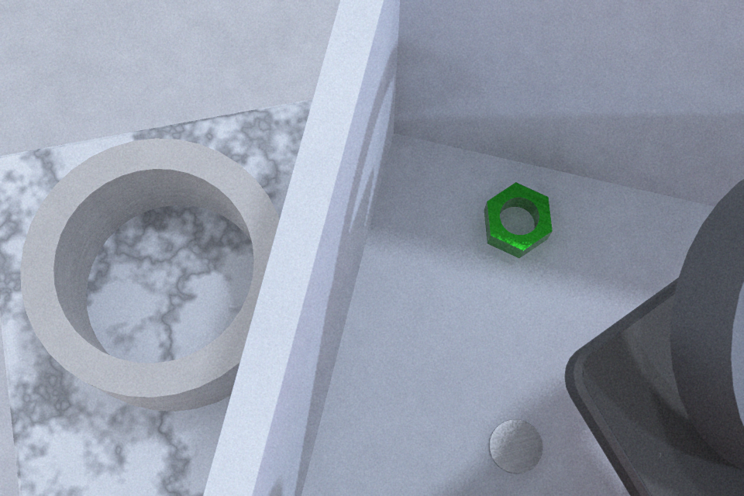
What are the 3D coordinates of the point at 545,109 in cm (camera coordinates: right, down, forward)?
(6.5, -5.2, 40.9)

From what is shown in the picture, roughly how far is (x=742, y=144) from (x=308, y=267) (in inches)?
7.63

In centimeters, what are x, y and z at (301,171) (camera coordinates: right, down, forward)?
(-1.9, -2.1, 29.1)

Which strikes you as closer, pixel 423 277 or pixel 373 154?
pixel 373 154

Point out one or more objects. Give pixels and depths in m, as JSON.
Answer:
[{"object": "coin", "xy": [515, 446], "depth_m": 0.435}]

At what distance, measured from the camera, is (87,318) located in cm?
44.9

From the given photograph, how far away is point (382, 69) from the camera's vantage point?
0.349 metres

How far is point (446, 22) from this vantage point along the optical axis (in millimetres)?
360

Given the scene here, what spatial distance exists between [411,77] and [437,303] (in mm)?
98

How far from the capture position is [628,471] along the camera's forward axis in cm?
29.8

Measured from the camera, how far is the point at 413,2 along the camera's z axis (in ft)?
1.158

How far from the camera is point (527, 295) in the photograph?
17.83 inches

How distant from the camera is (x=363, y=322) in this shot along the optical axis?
45.0cm

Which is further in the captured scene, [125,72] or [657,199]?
[125,72]

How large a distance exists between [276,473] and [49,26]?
1185 mm

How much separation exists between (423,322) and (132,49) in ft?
3.338

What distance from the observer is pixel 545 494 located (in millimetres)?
432

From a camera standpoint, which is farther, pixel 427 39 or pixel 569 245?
pixel 569 245
